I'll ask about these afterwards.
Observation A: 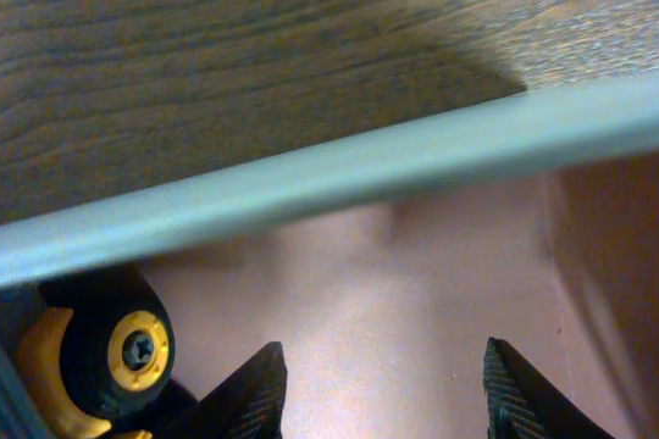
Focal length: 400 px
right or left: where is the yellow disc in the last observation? Left.
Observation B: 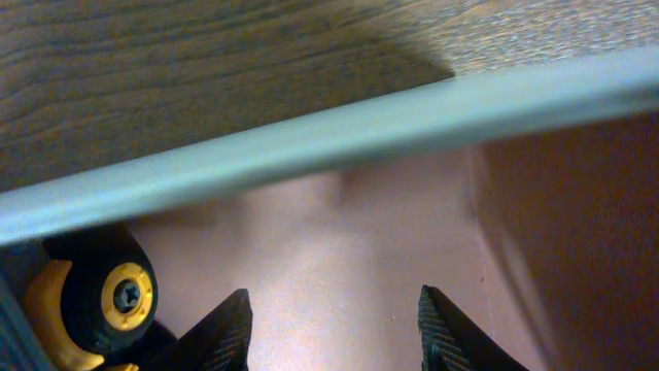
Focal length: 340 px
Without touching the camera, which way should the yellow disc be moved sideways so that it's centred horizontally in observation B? Right.
